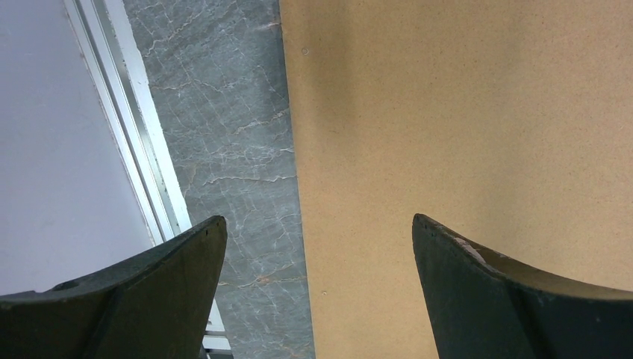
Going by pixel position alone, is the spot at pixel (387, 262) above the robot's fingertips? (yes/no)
No.
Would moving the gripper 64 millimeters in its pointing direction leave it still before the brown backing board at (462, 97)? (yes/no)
Yes.
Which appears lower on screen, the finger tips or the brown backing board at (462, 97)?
The finger tips.
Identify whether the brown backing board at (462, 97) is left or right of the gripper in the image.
right
